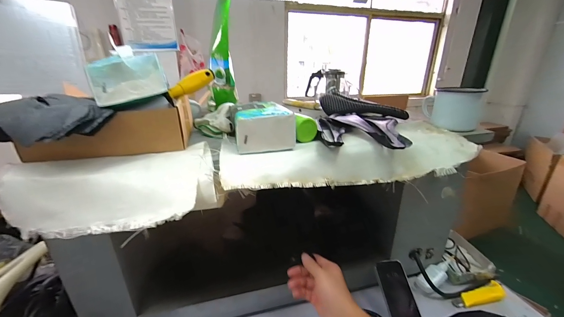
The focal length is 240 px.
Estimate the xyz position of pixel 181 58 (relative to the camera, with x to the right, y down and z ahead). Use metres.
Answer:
(-0.936, -0.936, 2.271)

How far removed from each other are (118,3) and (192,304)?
2.419m

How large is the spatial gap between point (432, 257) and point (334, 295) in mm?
431

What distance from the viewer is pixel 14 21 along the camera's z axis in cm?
56.1

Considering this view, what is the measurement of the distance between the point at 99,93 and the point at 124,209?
17.7 cm

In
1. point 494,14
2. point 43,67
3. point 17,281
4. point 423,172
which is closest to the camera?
point 423,172

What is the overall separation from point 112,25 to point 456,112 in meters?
2.811

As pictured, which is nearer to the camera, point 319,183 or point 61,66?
point 319,183

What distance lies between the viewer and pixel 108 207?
339mm

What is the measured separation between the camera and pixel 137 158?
1.351ft

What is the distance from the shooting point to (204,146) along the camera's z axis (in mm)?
435

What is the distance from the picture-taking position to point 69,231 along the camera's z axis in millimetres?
334

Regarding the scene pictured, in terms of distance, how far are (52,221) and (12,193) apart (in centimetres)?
6.5

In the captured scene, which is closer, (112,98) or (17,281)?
(112,98)

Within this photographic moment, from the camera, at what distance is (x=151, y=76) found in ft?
1.273

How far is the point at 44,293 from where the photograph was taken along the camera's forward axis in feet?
1.557

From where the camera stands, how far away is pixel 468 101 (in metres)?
0.551

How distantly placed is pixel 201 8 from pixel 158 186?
234.2 cm

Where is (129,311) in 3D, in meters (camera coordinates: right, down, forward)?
(-0.310, 0.312, 0.495)

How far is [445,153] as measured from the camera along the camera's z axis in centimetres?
48.5

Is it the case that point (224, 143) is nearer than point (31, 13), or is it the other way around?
point (224, 143)

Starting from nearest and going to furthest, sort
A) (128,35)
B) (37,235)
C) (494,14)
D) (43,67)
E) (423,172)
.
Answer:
(37,235) < (423,172) < (43,67) < (494,14) < (128,35)

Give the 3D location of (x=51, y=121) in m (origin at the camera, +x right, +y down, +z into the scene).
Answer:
(-0.313, -0.050, 0.329)
